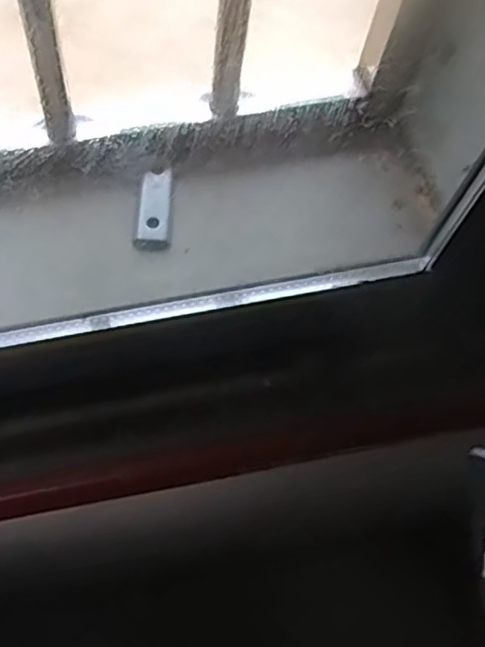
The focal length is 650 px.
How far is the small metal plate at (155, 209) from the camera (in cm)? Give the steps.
Endpoints: (156, 172), (150, 250)
Physical size ~ 5.9 cm
Apparent size = sqrt((156 - 150)**2 + (250 - 172)**2) = 78 px
Depth = focal length * physical size / apparent size = 650 * 5.9 / 78 = 49.2 cm
